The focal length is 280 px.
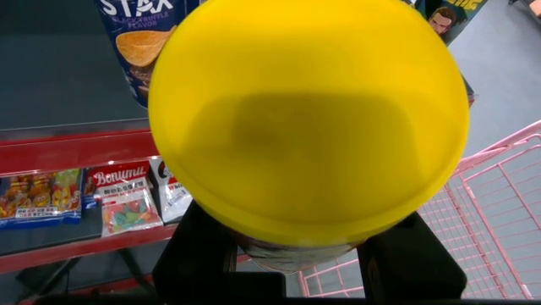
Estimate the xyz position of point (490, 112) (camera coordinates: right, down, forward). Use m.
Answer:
(1.446, -0.286, 1.826)

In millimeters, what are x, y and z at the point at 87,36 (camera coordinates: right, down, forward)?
(-230, -149, 348)

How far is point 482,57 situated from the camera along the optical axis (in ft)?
6.705

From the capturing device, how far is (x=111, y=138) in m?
0.292

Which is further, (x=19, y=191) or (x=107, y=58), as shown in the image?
(x=19, y=191)

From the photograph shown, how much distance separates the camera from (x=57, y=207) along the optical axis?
607 mm

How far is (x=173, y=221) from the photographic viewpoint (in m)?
0.669

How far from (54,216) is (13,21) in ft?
1.377

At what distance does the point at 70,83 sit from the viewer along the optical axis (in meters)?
0.310

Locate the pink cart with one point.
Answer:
[500,219]

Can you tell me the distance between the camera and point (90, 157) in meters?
0.299

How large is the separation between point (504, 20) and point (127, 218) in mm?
3008

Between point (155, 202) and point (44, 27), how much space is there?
417 mm

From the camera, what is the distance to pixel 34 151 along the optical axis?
278 millimetres

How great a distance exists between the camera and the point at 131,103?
0.308 m

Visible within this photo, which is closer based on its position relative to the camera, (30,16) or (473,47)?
(30,16)

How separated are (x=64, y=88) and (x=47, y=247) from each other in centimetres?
47.2

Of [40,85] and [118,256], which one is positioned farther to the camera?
[118,256]
